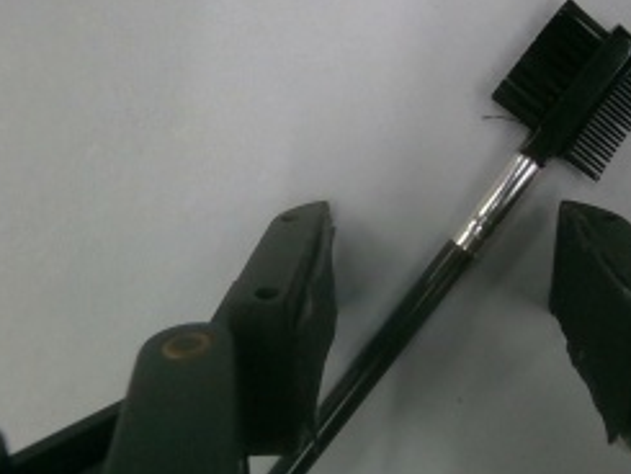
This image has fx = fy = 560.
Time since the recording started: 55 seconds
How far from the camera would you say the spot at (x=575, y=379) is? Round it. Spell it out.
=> Eleven centimetres
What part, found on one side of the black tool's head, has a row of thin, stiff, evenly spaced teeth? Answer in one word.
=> Comb
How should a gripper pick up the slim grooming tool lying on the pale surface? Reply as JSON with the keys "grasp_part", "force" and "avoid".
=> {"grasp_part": "handle", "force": "gentle", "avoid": "bristles and teeth"}
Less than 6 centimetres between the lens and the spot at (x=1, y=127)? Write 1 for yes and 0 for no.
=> 0
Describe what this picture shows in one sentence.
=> A black double-sided brow brush and comb with a silver band lies diagonally on a pale surface between two dark gripper fingers.
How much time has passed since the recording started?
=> 55 seconds
